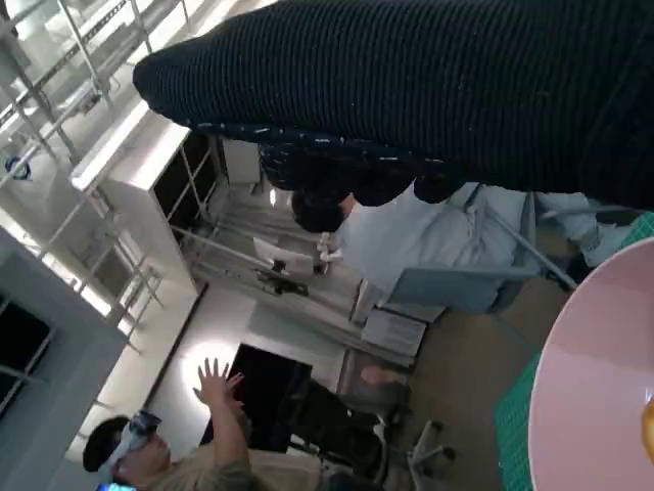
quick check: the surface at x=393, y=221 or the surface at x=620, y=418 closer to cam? The surface at x=620, y=418.
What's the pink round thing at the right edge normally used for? Holding or serving food
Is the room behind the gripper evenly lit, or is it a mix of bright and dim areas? Mix of bright and dim areas
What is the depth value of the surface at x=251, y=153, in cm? 444.1 centimeters.
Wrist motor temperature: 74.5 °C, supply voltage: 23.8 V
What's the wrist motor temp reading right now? 74.5 °C
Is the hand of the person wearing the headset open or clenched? The raised hand is open with its fingers spread.
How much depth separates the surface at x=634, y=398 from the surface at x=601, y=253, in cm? 111.7 centimeters.
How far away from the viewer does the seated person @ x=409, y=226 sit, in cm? 133.8 centimeters.
